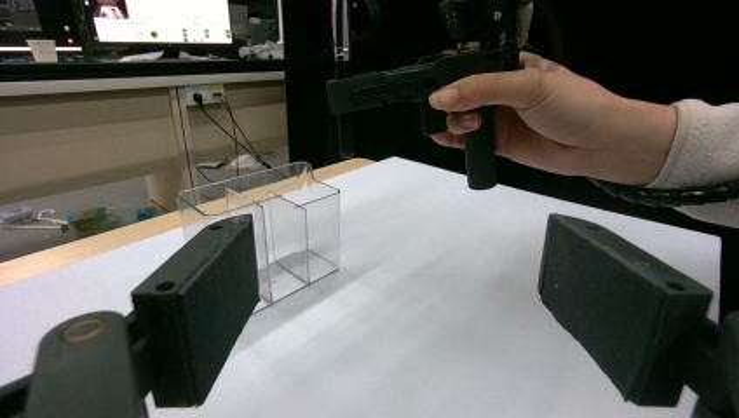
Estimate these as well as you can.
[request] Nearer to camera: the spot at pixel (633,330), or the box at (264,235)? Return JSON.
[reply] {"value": "spot at pixel (633,330)"}
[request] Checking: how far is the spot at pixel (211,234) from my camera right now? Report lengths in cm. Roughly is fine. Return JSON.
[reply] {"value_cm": 8}
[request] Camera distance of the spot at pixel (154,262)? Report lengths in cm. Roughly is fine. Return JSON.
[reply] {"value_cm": 39}
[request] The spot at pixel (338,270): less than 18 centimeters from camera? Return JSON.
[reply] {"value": false}
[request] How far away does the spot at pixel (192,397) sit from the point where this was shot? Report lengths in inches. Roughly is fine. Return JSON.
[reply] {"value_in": 3}
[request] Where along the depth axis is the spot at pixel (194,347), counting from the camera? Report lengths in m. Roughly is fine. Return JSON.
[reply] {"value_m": 0.07}
